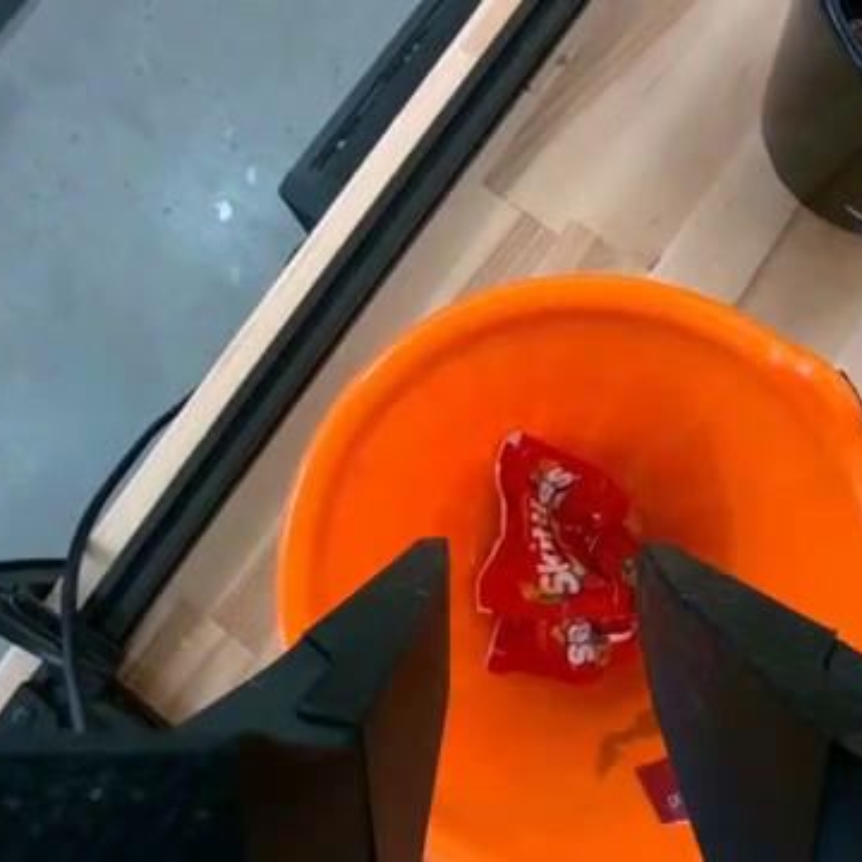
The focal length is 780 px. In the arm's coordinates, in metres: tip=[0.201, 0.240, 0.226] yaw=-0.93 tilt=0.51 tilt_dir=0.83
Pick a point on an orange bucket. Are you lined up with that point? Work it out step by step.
Orange bucket: at (609, 362)
Where the gripper would land: (558, 561)
Error right in the picture ≈ 0.017 m
Error up in the picture ≈ 0.062 m
Picture right, in the arm's axes = (cos(yaw), sin(yaw)) = (cos(-0.93), sin(-0.93)) = (0.598, -0.802)
Picture up, in the arm's axes = (-sin(yaw), cos(yaw)) = (0.802, 0.598)
Move = error right · picture right + error up · picture up = 0.017 · (0.598, -0.802) + 0.062 · (0.802, 0.598) = (0.060, 0.023) m
Target = tip + move = (0.201, 0.240) + (0.060, 0.023) = (0.261, 0.263) m
Distance to move = √(0.060² + 0.023²) = 0.064 m
Lined up (within 0.02 m)? 0.064 ≥ 0.02, so no
